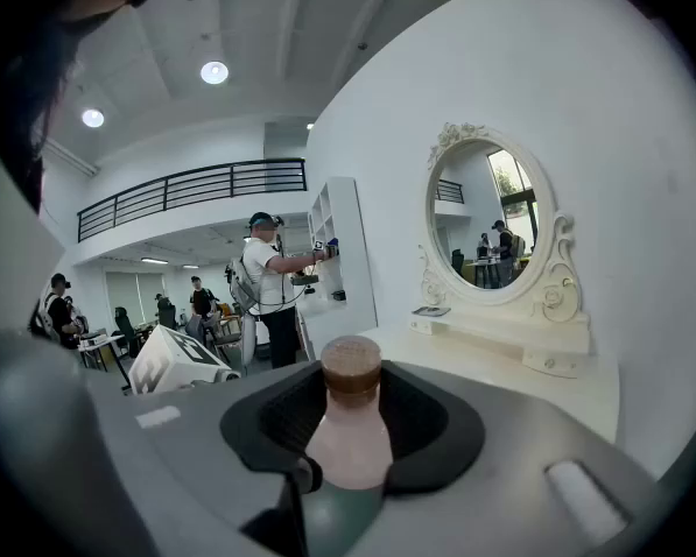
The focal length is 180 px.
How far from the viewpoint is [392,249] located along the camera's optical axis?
1146mm

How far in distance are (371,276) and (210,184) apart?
3.954 meters

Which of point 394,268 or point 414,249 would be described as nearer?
point 414,249

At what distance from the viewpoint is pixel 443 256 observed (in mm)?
735

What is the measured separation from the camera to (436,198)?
27.84 inches

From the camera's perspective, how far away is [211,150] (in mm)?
2969

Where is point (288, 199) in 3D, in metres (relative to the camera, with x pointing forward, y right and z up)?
(3.380, -1.245, 1.630)

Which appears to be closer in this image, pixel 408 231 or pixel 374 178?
pixel 408 231

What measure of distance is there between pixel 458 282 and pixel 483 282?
0.101 meters

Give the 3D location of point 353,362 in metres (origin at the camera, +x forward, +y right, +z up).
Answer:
(0.094, 0.003, -0.048)

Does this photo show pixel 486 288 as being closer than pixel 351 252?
Yes

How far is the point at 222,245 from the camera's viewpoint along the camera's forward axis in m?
4.272

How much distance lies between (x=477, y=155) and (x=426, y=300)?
0.678m

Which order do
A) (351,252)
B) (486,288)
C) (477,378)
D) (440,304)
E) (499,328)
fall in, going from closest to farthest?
(477,378) < (499,328) < (486,288) < (440,304) < (351,252)

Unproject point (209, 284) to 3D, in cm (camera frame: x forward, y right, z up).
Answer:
(435.8, -400.1, -20.9)

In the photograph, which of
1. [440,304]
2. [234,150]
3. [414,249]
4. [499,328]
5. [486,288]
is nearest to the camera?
[499,328]

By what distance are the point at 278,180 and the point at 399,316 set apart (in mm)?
3791

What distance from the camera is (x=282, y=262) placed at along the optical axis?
132.2 cm

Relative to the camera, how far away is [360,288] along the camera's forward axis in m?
1.467

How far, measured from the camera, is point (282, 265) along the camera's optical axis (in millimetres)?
1319

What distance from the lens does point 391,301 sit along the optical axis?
1261mm

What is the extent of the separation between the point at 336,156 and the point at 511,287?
2.045 meters

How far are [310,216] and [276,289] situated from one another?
1148 millimetres
